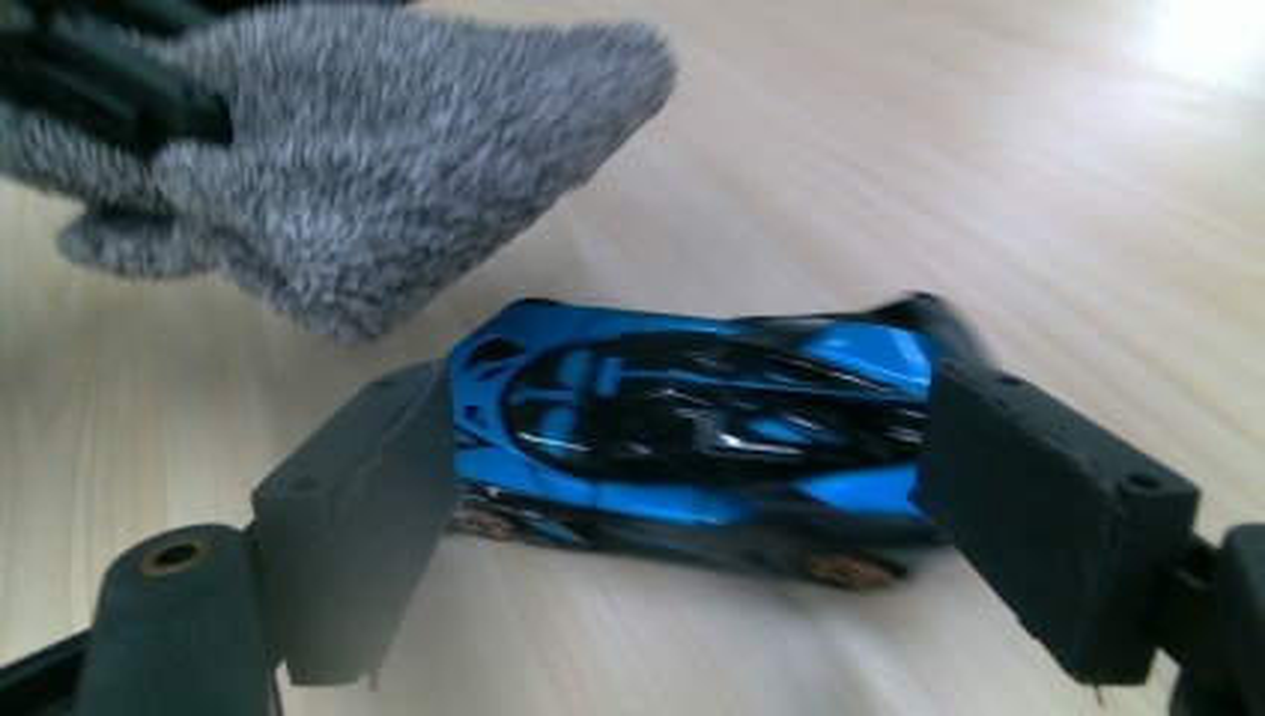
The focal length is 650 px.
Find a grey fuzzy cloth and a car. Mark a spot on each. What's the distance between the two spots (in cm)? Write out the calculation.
Grey fuzzy cloth: at (511, 108), depth ~ 13.9 cm
Car: at (687, 440), depth ~ 15.0 cm
Gap across the image ~ 8.2 cm
Depth gap = 15.0 - 13.9 = 1.1 cm
Straight-line distance = sqrt(gap across the image**2 + depth gap**2) = sqrt(8.2**2 + 1.1**2) = 8.3 cm
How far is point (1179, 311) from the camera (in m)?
0.188
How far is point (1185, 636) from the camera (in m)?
0.064
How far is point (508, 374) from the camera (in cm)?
17.6
